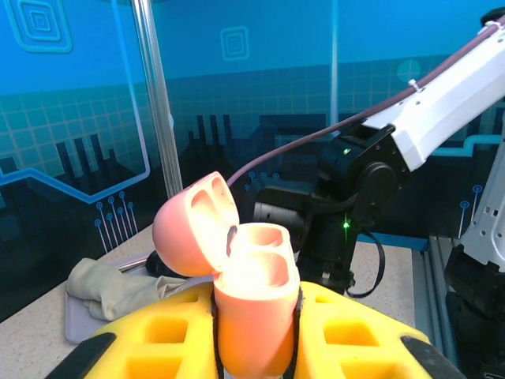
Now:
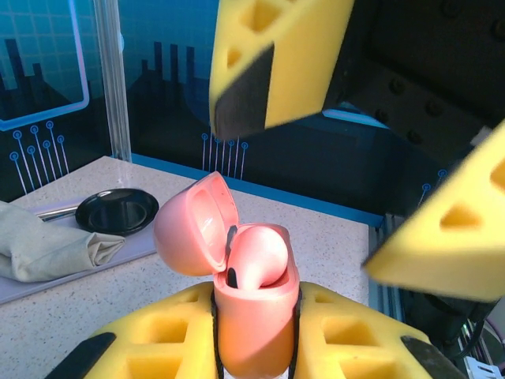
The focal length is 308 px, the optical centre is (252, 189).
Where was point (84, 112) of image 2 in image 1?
[147, 180]
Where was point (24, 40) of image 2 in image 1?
[102, 133]
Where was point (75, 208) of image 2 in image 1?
[145, 260]
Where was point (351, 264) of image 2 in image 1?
[395, 287]
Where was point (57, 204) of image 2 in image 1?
[130, 258]
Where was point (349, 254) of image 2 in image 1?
[393, 277]
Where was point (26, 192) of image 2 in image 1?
[107, 251]
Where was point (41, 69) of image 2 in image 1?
[114, 152]
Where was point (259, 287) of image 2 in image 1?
moved
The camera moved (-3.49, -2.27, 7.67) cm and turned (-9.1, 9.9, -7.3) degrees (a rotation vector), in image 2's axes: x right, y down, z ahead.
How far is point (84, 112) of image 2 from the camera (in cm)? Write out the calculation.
In image 1: (147, 180)
Lens distortion: small
Corrected for the turn = (147, 180) rotated by (9.1, -9.9, 7.3) degrees = (86, 109)
Shift in y = 109 - 112 = -3 px, too small to triangulate
Depth ≈ 74.2 cm
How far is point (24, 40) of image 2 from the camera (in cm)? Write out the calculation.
In image 1: (102, 133)
Lens distortion: small
Corrected for the turn = (102, 133) rotated by (9.1, -9.9, 7.3) degrees = (33, 45)
Shift in x = 33 - 24 = 9 px, too small to triangulate
Depth ≈ 57.1 cm
